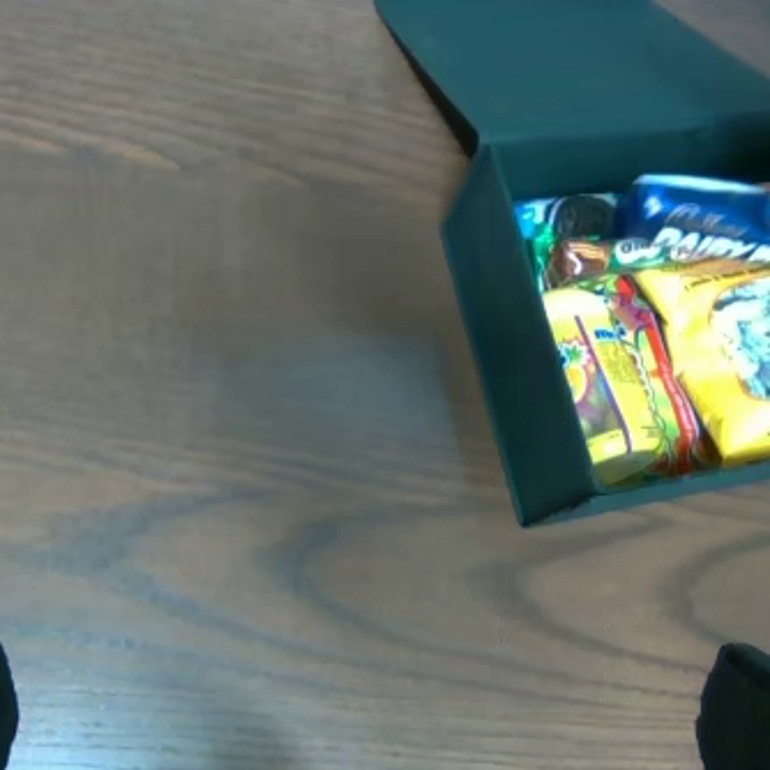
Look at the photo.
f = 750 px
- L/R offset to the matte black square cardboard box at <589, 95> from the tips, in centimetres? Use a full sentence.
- To line the gripper up with the matte black square cardboard box at <589, 95>, it needs to move 13.1 cm to the right.
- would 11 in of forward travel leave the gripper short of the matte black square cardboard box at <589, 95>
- yes
